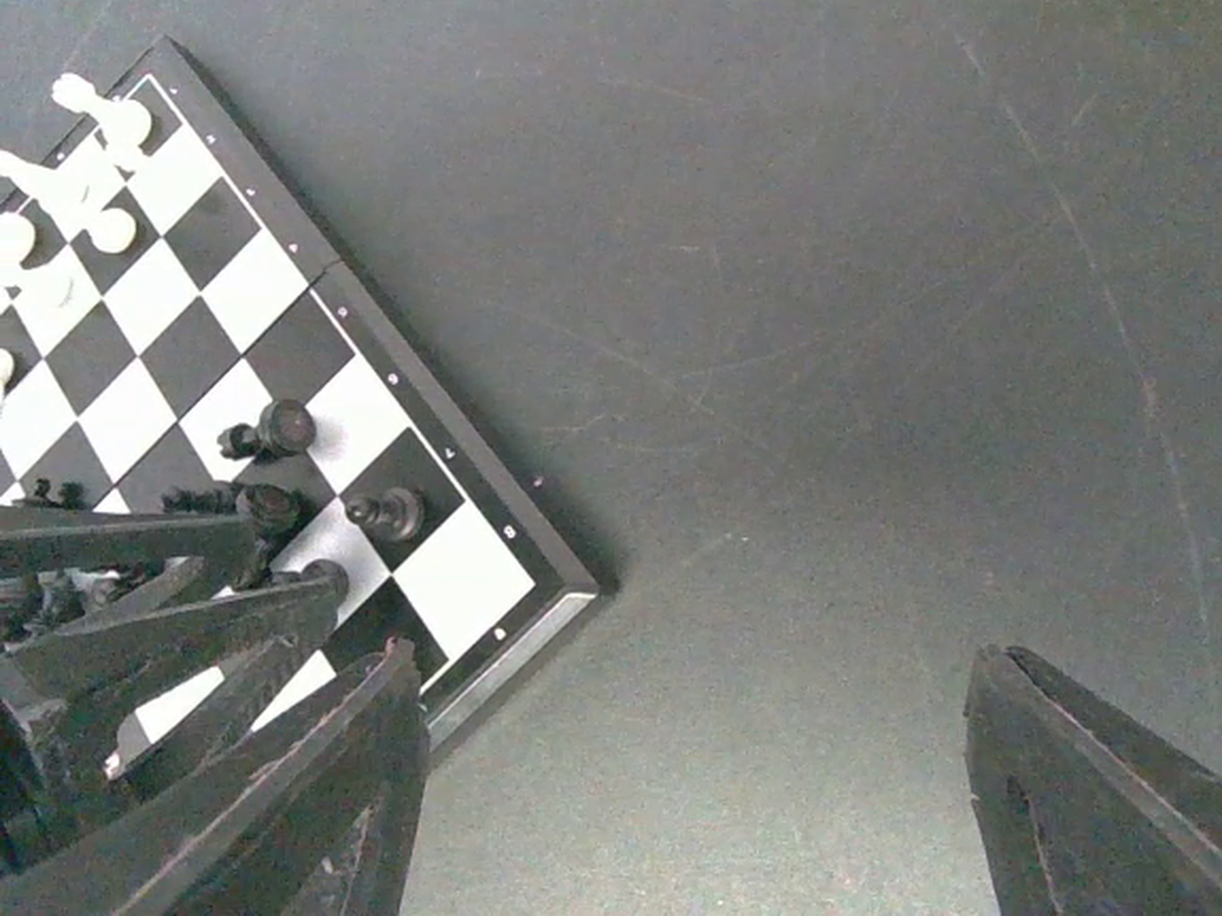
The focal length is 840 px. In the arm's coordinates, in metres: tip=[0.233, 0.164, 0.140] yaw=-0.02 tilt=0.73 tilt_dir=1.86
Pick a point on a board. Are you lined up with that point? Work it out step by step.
Board: at (234, 309)
Where the gripper would land if lowered vertically: (823, 646)
Error right in the picture ~ -0.190 m
Error up in the picture ~ 0.107 m
Picture right, in the arm's axes = (cos(yaw), sin(yaw)) = (cos(-0.02), sin(-0.02)) = (1.000, -0.020)
Picture up, in the arm's axes = (-sin(yaw), cos(yaw)) = (0.020, 1.000)
Move = error right * picture right + error up * picture up = -0.190 * (1.000, -0.020) + 0.107 * (0.020, 1.000) = (-0.188, 0.111) m
New position = tip + move = (0.233, 0.164) + (-0.188, 0.111) = (0.045, 0.275) m
Distance to move = sqrt((-0.188)**2 + 0.111**2) = 0.218 m
Lined up (within 0.02 m)? 0.218 >= 0.02, so no
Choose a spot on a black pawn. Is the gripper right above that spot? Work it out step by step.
Black pawn: at (389, 517)
Where the gripper would land if lowered vertically: (823, 646)
Error right in the picture ~ -0.120 m
Error up in the picture ~ 0.035 m
Picture right, in the arm's axes = (cos(yaw), sin(yaw)) = (cos(-0.02), sin(-0.02)) = (1.000, -0.020)
Picture up, in the arm's axes = (-sin(yaw), cos(yaw)) = (0.020, 1.000)
Move = error right * picture right + error up * picture up = -0.120 * (1.000, -0.020) + 0.035 * (0.020, 1.000) = (-0.119, 0.037) m
New position = tip + move = (0.233, 0.164) + (-0.119, 0.037) = (0.114, 0.201) m
Distance to move = sqrt((-0.119)**2 + 0.037**2) = 0.125 m
Lined up (within 0.02 m)? 0.125 >= 0.02, so no
